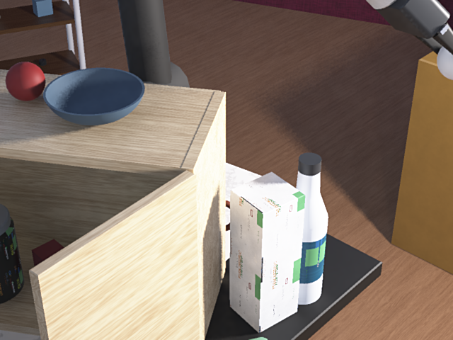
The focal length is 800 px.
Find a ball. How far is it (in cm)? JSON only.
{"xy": [25, 81], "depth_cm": 98.7}
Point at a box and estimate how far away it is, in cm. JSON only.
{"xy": [265, 250], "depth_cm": 102.5}
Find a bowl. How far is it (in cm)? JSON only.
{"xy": [94, 95], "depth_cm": 102.0}
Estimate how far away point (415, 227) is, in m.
2.420
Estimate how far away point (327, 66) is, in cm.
355.0
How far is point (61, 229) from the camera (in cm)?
122.9
